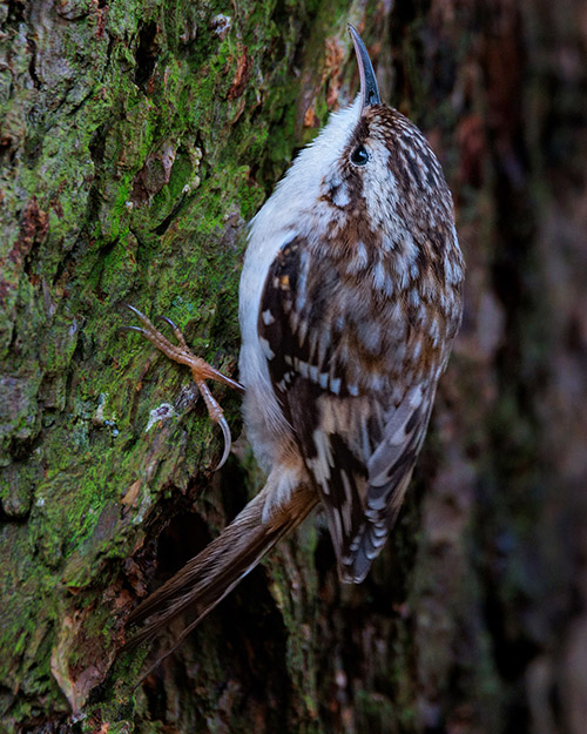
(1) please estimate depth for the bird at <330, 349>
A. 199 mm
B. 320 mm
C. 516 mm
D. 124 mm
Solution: A
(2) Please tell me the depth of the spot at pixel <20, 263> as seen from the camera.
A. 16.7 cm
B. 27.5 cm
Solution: A
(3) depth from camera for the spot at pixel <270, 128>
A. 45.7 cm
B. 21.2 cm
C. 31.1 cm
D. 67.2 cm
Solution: B
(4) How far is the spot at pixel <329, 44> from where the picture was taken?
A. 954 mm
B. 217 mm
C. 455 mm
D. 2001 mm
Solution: B
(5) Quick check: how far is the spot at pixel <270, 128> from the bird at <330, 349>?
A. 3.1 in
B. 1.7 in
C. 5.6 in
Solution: B
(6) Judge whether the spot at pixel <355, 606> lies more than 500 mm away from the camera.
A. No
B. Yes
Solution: A
